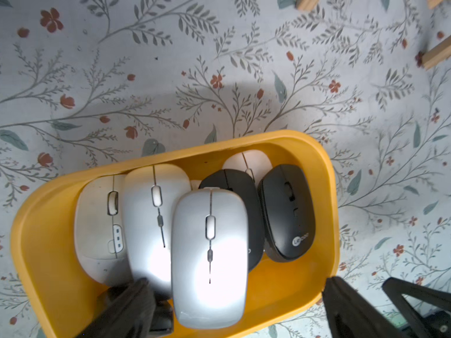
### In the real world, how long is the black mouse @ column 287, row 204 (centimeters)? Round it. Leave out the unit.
9

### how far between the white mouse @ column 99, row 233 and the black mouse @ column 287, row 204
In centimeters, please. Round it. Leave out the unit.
16

